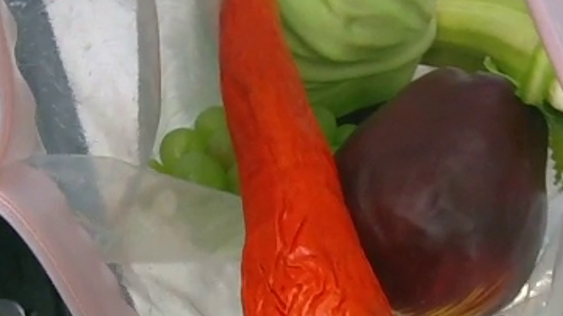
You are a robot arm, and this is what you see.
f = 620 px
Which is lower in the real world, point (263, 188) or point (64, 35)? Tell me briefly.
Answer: Point (64, 35) is lower.
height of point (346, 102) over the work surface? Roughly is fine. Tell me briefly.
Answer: Its height is 15 centimeters.
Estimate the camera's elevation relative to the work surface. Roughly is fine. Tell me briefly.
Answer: It's 37 centimeters up.
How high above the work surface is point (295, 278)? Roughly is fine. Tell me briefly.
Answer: Its height is 22 centimeters.
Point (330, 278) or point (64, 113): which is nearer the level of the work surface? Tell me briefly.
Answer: Point (64, 113) is lower.
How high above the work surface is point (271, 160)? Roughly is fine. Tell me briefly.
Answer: Its height is 21 centimeters.
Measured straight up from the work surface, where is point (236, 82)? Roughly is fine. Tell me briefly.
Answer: Its height is 20 centimeters.
